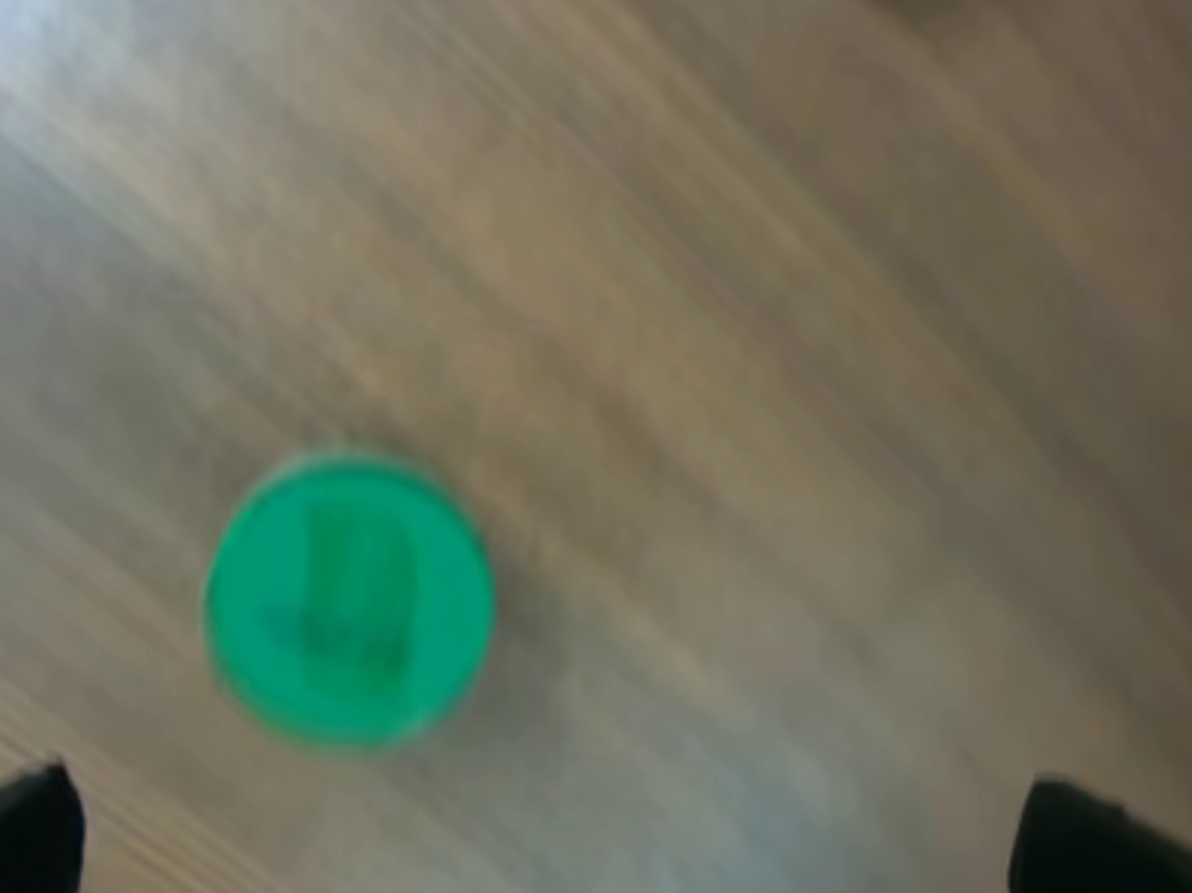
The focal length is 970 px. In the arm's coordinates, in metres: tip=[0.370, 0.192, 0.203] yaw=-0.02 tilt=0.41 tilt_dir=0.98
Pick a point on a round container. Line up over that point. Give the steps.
Round container: at (348, 592)
Where the gripper would land: (395, 523)
Error right in the picture ≈ -0.015 m
Error up in the picture ≈ -0.020 m
Picture right, in the arm's axes = (cos(yaw), sin(yaw)) = (cos(-0.02), sin(-0.02)) = (1.000, -0.020)
Picture up, in the arm's axes = (-sin(yaw), cos(yaw)) = (0.020, 1.000)
Move = error right × picture right + error up × picture up = -0.015 × (1.000, -0.020) + (-0.020) × (0.020, 1.000) = (-0.015, -0.020) m
Target = tip + move = (0.370, 0.192) + (-0.015, -0.020) = (0.355, 0.172) m
Distance to move = √((-0.015)² + (-0.020)²) = 0.025 m
Lined up already (within 0.02 m)? 0.025 ≥ 0.02, so no
